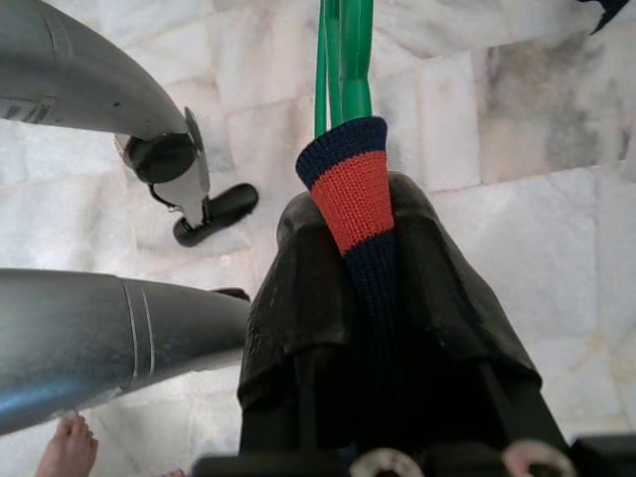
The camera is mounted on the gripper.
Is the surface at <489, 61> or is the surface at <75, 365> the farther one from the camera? the surface at <489, 61>
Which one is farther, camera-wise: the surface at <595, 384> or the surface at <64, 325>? the surface at <595, 384>
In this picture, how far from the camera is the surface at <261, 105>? around 34.4 in
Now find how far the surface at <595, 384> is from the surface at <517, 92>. around 23.1 in
